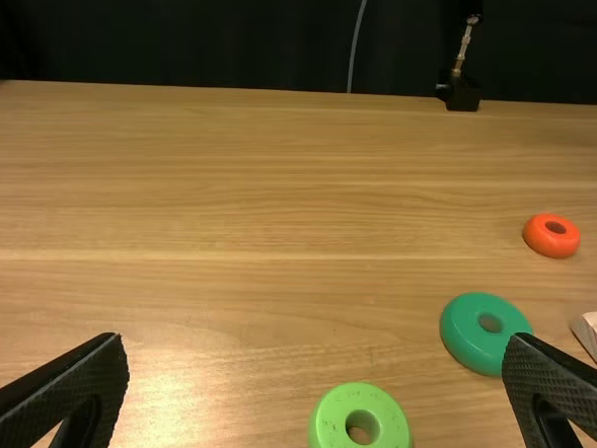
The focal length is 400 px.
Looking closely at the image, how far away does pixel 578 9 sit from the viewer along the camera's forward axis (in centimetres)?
62.2

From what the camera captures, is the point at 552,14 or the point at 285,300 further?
the point at 552,14

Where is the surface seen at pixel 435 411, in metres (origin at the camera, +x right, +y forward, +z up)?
(0.078, 0.223, -0.107)

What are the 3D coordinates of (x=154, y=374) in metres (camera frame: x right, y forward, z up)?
(-0.084, 0.233, -0.088)

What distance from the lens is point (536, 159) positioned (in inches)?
18.27

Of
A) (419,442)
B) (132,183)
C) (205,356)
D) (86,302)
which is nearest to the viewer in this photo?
(419,442)

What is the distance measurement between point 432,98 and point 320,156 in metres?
0.26

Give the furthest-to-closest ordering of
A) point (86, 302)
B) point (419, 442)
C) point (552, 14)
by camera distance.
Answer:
point (552, 14), point (86, 302), point (419, 442)

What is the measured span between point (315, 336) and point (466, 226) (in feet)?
0.61

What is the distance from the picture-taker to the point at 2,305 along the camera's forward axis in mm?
265

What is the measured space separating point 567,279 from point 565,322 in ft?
0.17

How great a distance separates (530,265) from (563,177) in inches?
6.93

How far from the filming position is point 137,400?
0.22 metres

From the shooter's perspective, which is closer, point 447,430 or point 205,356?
point 447,430

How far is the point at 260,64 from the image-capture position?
2.156 ft

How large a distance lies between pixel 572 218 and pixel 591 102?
48.4cm

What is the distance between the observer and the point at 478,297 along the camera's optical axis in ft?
0.87

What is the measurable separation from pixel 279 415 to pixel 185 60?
599 mm

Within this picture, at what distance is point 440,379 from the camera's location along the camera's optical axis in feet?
0.78

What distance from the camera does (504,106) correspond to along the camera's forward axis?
588 mm

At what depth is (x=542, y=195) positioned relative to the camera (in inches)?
15.89

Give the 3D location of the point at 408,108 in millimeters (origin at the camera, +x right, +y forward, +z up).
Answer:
(157, 557, 163)

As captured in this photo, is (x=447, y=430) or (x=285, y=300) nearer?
(x=447, y=430)
